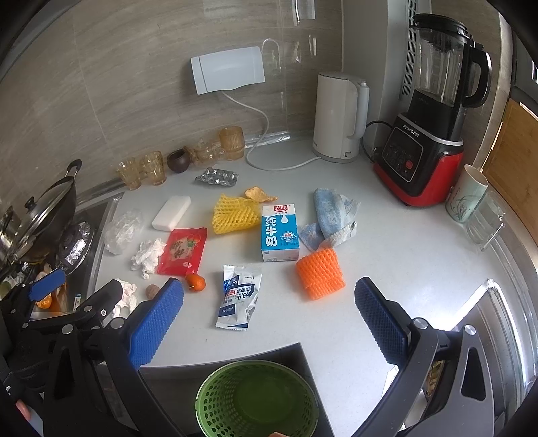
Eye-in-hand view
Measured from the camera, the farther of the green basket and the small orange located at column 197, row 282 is the green basket.
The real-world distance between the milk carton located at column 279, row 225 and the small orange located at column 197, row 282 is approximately 17.7 cm.
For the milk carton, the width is 6.2 cm.
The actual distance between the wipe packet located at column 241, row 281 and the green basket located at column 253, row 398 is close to 50.1 cm.
